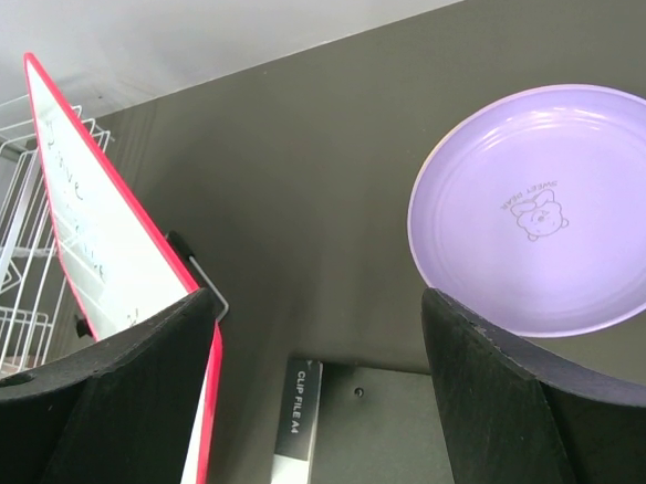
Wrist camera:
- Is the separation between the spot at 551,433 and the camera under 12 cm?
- yep
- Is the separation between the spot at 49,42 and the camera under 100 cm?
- yep
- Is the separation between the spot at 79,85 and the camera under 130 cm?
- yep
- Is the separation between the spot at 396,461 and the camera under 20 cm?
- nope
